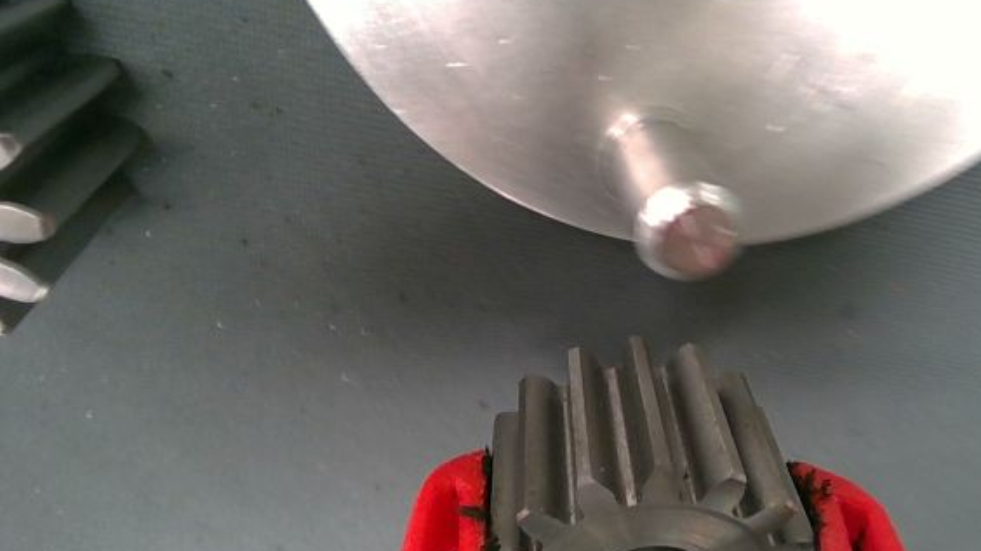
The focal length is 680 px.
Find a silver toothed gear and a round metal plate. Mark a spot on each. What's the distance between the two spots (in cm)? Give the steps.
Silver toothed gear: at (647, 513), depth: about 7.7 cm
Round metal plate: at (515, 21), depth: about 9.5 cm
Gap in the image plane: about 6.6 cm
Depth gap = 9.5 - 7.7 = 1.8 cm
Total distance = sqrt(gap in the image plane^2 + depth gap^2) = sqrt(6.6^2 + 1.8^2) = 6.8 cm
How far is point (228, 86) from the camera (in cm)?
10.2
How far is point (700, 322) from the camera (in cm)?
14.4
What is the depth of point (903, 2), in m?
0.102
